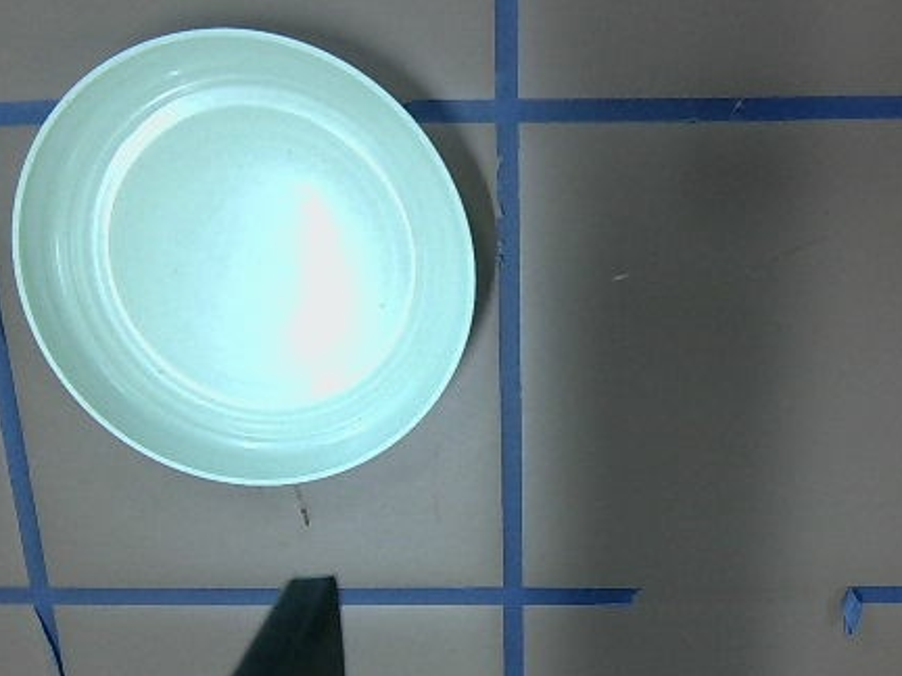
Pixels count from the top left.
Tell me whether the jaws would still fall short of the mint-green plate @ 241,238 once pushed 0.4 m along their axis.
Nope

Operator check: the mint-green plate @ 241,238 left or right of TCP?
left

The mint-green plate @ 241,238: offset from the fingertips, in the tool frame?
Left by 0.160 m, up by 0.035 m, forward by 0.283 m

